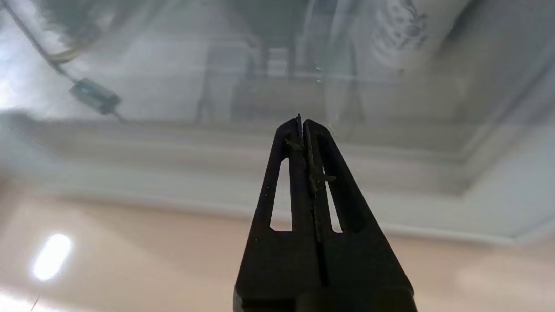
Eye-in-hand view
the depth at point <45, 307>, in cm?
approximately 25.0 cm
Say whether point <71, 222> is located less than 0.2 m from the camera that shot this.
no
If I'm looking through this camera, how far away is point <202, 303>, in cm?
approximately 24.4 cm
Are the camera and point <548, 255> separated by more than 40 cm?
no
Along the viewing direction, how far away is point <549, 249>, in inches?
approximately 9.7 in
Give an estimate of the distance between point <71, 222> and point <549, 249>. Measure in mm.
approximately 376 mm
